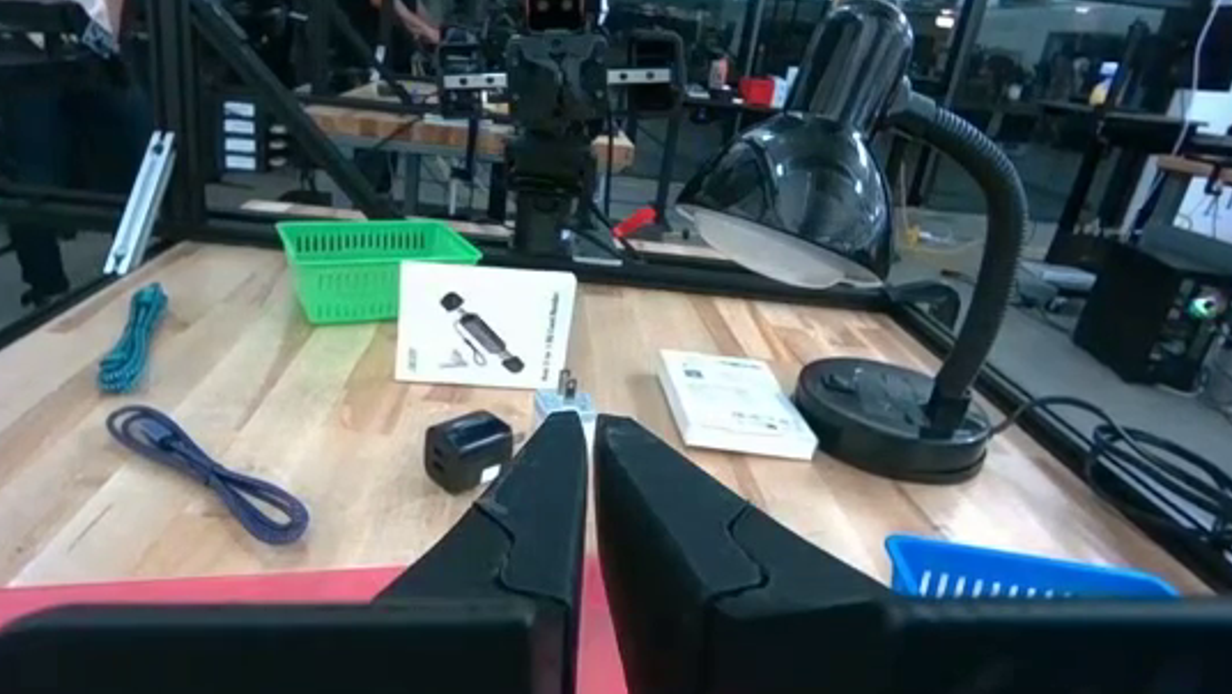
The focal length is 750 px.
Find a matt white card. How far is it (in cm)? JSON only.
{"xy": [481, 315], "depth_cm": 50.4}
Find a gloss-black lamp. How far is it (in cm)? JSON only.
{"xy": [782, 203], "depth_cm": 41.2}
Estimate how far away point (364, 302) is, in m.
0.60
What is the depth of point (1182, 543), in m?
0.41
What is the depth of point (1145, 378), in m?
2.88
